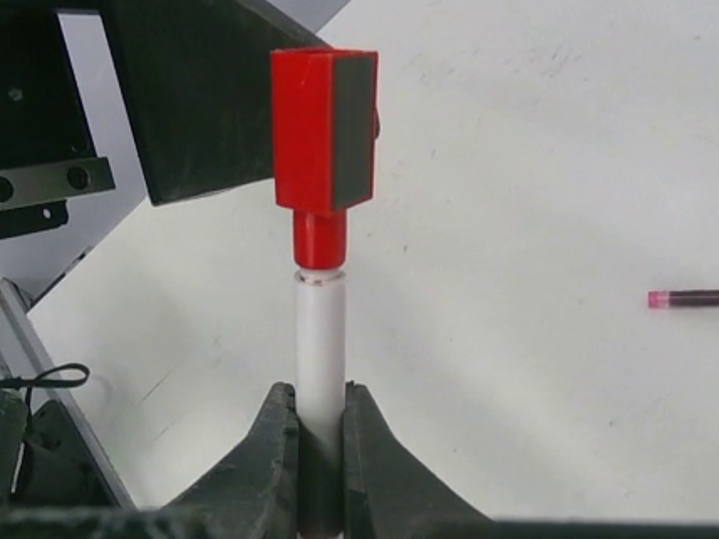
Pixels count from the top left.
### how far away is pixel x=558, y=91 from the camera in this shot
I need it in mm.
518 mm or so.

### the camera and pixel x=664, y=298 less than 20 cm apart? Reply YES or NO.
NO

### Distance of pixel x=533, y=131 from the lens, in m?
The depth is 0.504 m.

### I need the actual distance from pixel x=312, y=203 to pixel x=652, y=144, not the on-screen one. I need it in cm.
About 41.4 cm apart.

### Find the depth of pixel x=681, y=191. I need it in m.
0.425 m or so.

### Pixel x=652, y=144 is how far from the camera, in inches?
About 17.9 in from the camera.

